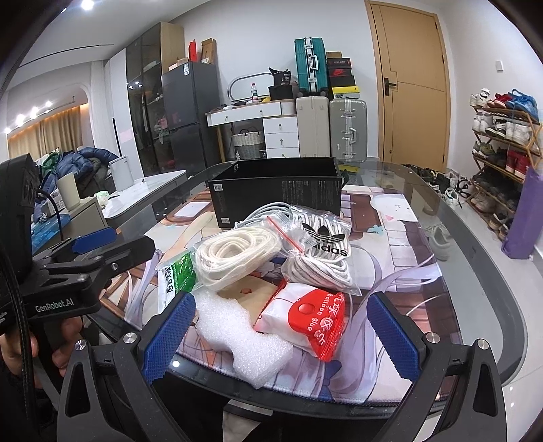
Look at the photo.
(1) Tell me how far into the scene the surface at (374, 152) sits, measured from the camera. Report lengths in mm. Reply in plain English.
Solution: Its depth is about 2137 mm.
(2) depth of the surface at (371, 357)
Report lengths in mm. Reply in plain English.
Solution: Roughly 127 mm from the viewpoint.
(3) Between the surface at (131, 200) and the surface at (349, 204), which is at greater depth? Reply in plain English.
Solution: The surface at (131, 200) is further.
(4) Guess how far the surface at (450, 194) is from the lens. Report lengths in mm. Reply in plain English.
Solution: Roughly 1109 mm from the viewpoint.
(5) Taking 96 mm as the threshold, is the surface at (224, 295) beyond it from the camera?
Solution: yes
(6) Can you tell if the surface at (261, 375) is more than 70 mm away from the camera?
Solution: yes
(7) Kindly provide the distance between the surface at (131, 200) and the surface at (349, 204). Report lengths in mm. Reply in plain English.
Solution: Roughly 998 mm in a straight line.
